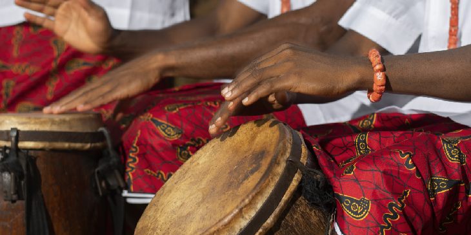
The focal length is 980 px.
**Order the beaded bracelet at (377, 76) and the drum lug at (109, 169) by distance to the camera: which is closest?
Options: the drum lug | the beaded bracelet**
the beaded bracelet

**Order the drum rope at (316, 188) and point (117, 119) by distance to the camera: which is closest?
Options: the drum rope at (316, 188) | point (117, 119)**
the drum rope at (316, 188)

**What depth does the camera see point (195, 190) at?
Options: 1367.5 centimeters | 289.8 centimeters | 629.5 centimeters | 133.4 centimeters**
133.4 centimeters

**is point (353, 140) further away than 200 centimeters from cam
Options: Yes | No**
No

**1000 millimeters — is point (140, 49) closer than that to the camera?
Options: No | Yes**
No

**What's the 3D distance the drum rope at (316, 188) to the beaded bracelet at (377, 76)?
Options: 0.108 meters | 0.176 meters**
0.176 meters

